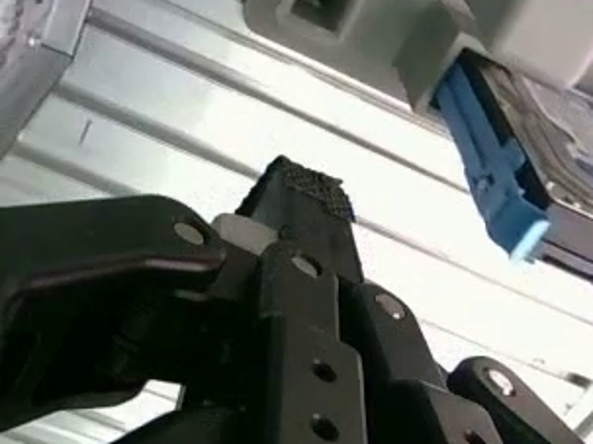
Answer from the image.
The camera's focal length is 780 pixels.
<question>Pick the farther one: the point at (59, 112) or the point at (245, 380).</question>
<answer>the point at (59, 112)</answer>
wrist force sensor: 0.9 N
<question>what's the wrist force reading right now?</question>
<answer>0.9 N</answer>
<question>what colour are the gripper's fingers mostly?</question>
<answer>They're mostly black.</answer>
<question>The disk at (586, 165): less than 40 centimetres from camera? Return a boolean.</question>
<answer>true</answer>
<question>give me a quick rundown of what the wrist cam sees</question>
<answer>A multi-jointed robot hand fills the lower part of the view, over a pale, shiny surface with parallel ridges. At the upper right there's a grey plastic housing, with a blue latch-like part next to what looks like a disk drive.</answer>
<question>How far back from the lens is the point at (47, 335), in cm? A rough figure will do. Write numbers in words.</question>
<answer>ten centimetres</answer>
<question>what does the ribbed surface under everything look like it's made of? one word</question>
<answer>Metal</answer>
